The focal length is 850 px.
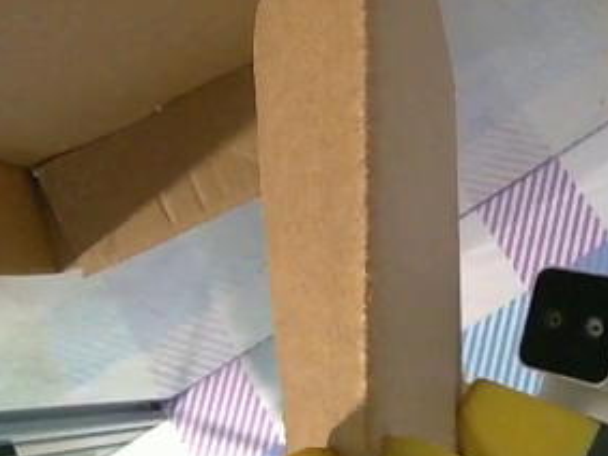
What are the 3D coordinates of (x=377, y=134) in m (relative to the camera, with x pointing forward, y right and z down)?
(0.089, 0.008, -0.010)

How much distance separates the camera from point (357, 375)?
8.7 cm

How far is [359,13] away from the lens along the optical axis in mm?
88

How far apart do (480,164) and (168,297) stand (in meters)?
0.237

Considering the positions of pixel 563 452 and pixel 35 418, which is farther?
pixel 35 418

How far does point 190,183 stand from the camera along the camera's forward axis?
0.295 meters

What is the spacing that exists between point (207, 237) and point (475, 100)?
16.8 cm

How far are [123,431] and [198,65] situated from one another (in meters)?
0.571

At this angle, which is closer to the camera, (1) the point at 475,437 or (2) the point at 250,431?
(1) the point at 475,437

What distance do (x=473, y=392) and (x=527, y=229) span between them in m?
0.546

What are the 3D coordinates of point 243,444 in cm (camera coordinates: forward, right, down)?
(80.4, -5.5, 20.0)

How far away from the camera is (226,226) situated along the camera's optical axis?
447 mm

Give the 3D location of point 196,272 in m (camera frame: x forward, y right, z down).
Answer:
(0.489, -0.060, 0.025)

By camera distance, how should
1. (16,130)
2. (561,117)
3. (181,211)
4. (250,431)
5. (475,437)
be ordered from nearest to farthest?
(475,437)
(16,130)
(181,211)
(561,117)
(250,431)

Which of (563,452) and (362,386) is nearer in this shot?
(362,386)

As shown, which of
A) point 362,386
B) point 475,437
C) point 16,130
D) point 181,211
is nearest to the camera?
point 362,386

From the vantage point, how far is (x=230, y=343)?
689mm

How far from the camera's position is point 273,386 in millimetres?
804

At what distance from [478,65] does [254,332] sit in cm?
34.7

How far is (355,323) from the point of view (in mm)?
89

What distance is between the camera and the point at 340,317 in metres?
0.093

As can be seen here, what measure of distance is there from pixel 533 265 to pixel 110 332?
0.405 meters

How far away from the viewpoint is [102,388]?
60.7cm
